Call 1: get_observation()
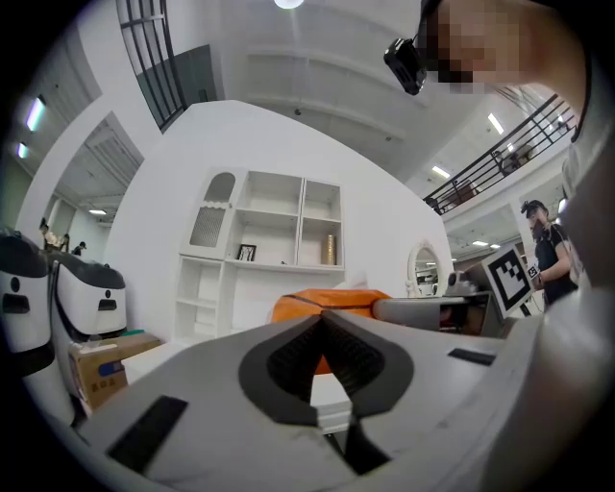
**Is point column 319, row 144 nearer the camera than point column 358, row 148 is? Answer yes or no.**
yes

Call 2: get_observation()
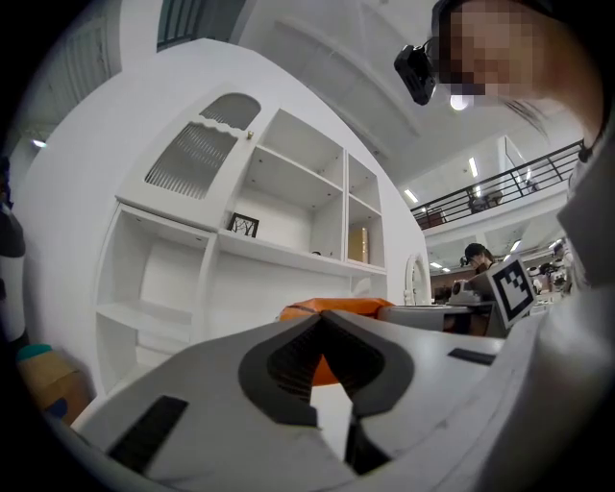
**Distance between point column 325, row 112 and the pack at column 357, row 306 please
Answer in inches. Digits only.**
70.6

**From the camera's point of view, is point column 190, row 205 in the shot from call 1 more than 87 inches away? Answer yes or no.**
no

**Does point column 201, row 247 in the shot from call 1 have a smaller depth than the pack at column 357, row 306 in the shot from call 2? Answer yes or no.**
no

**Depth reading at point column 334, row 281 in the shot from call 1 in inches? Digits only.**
38.3

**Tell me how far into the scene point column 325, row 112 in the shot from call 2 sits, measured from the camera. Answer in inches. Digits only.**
47.9

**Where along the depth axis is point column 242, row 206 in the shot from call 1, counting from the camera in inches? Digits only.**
36.1

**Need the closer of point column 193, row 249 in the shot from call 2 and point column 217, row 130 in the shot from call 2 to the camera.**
point column 217, row 130 in the shot from call 2

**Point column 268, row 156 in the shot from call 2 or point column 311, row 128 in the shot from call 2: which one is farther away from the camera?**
point column 311, row 128 in the shot from call 2

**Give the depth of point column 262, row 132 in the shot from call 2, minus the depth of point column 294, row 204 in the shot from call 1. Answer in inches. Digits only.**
-28.5

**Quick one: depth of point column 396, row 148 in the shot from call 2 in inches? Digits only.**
139.4

